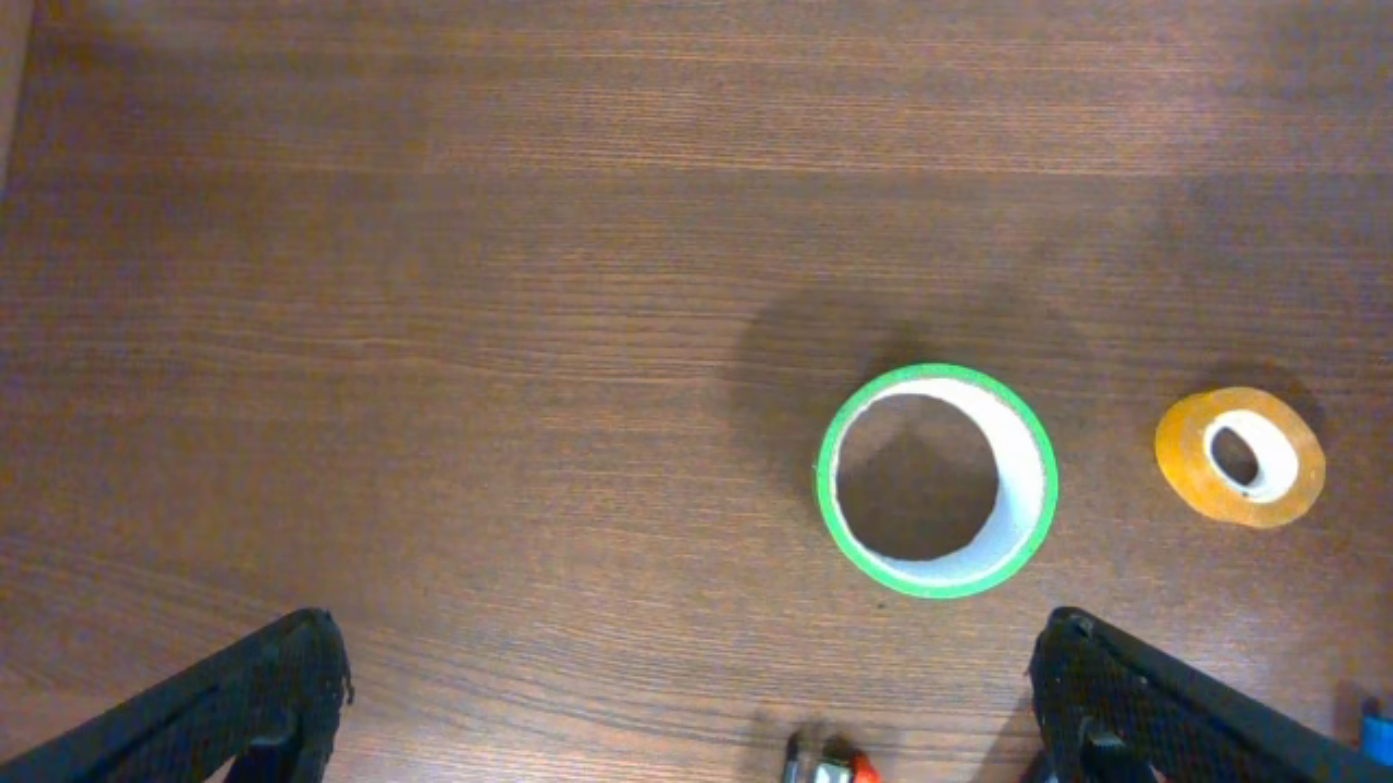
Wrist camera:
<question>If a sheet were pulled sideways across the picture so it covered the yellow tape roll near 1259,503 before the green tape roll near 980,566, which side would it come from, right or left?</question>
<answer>Right.</answer>
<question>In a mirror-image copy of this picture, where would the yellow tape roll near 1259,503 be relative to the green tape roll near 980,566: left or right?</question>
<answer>Left.</answer>
